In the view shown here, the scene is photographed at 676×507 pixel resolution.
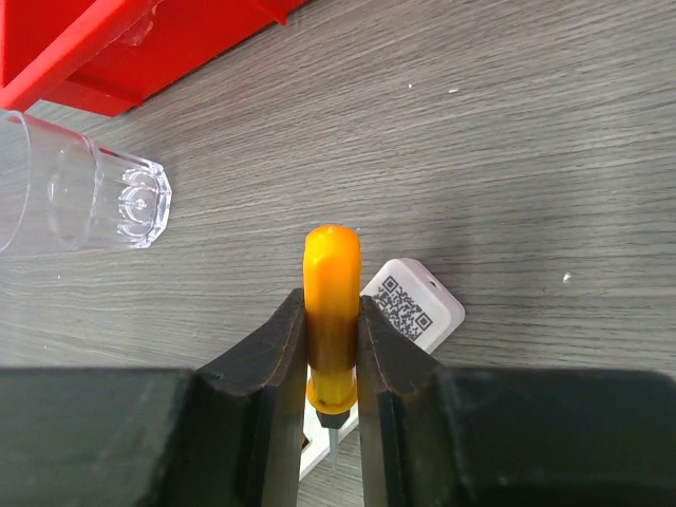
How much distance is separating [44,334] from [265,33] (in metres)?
0.362

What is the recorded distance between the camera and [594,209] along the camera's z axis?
144 mm

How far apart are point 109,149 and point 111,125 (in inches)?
4.16

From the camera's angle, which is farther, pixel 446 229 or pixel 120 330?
pixel 120 330

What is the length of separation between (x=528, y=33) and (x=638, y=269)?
98 mm

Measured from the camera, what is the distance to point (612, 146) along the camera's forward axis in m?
0.142

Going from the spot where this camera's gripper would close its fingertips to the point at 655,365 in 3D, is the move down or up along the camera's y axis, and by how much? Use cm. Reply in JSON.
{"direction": "down", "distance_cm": 1.8}

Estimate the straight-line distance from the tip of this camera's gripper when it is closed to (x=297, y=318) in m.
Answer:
0.035

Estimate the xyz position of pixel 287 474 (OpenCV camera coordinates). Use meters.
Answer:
(-0.010, 0.042, 0.077)

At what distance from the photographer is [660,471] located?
2.9 centimetres

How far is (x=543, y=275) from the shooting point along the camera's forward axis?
0.152 metres

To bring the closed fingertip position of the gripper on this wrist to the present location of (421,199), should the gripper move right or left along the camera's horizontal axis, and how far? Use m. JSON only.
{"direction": "right", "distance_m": 0.039}

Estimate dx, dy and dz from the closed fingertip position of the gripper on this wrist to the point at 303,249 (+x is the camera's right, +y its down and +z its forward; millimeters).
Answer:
(-16, -20, 70)

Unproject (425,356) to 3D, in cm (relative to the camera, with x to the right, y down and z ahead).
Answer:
(1.8, 2.2, 8.9)

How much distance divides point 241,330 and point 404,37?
0.585 ft

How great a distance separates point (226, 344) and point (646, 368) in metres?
0.206

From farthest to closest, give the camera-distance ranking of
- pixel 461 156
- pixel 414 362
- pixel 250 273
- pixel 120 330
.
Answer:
pixel 120 330 > pixel 250 273 > pixel 461 156 > pixel 414 362

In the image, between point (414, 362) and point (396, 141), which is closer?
point (414, 362)

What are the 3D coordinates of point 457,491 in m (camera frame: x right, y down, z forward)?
(0.008, 0.016, 0.028)

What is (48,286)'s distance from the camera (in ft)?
1.335

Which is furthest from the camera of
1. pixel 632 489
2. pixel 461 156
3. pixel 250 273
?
pixel 250 273

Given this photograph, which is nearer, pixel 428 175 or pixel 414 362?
pixel 414 362

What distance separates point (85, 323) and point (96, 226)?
14.2cm

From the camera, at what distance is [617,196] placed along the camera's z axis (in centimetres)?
14.0

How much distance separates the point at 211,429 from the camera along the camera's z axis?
43 mm

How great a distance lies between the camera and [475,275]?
16.7 centimetres

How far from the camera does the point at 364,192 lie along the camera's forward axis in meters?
0.200
